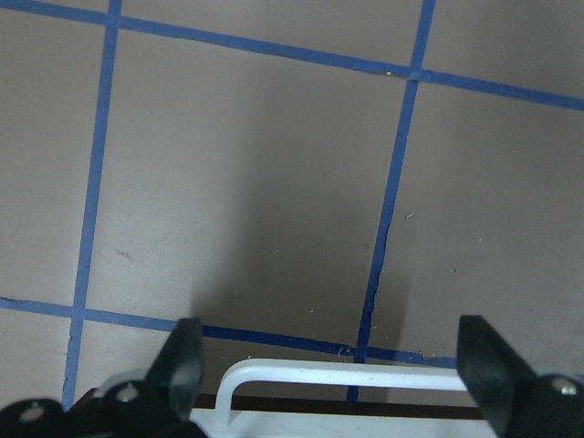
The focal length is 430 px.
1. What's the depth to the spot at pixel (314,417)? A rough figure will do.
about 22 cm
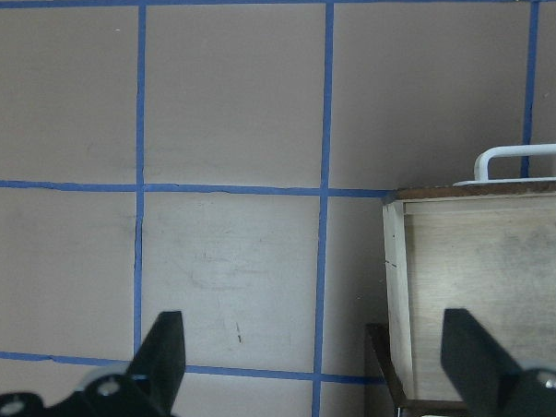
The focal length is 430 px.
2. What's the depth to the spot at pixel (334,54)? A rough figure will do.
about 53 cm
